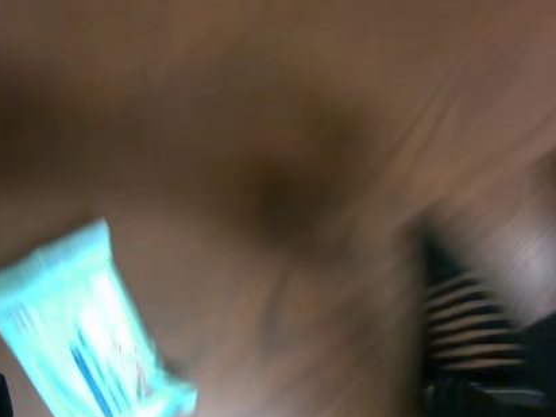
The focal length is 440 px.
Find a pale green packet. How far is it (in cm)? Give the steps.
Pixel: (54, 302)
Edge pixels: (33, 382), (141, 324)
Size in the image = sqrt((141 - 33)**2 + (382 - 324)**2) = 123 px
True size ~ 7.5 cm
Distance from the camera = focal length * true size / size in the image = 440 * 7.5 / 123 = 26.8 cm
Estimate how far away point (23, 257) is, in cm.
27.8
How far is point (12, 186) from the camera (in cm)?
28.2
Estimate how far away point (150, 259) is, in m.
0.300
